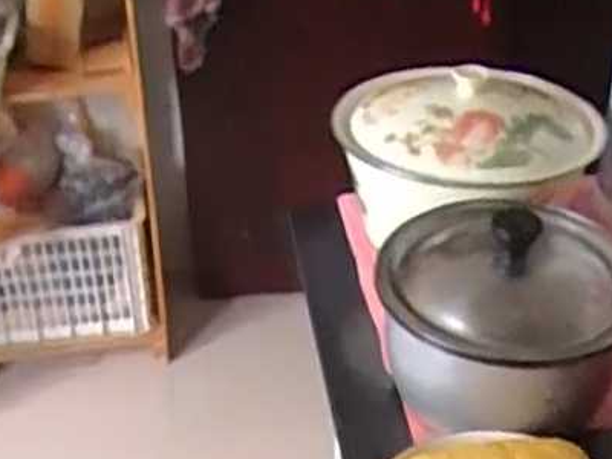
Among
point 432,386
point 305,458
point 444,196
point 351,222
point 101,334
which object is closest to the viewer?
point 432,386

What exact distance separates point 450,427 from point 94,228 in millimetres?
1127

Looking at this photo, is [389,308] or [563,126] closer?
[389,308]

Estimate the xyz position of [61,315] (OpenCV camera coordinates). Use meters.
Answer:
(-0.474, 0.168, 1.852)

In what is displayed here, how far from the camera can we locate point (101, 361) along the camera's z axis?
1885mm

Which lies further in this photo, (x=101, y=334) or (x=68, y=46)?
(x=101, y=334)

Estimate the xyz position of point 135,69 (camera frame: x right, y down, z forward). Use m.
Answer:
(-0.295, -0.277, 1.638)

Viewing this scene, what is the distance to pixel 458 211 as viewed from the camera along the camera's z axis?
2.717 ft

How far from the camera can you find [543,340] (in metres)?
0.68

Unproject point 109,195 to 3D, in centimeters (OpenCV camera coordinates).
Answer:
(-37.7, -6.6, 182.2)

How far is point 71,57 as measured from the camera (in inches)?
61.20

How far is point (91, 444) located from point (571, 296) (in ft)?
4.09

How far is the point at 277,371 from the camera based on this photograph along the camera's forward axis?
1853 mm

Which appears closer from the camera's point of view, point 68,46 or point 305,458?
point 68,46

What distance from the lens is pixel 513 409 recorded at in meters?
0.69

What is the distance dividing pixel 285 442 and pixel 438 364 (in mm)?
1096

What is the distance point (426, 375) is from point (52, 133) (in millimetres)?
1276

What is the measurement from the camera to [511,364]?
664 millimetres

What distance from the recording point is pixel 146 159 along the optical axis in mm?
1955

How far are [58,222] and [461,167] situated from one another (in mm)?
1124

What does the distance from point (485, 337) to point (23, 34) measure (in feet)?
3.74

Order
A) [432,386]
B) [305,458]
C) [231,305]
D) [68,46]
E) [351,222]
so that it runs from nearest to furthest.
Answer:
1. [432,386]
2. [351,222]
3. [68,46]
4. [305,458]
5. [231,305]

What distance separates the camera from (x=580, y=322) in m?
0.69
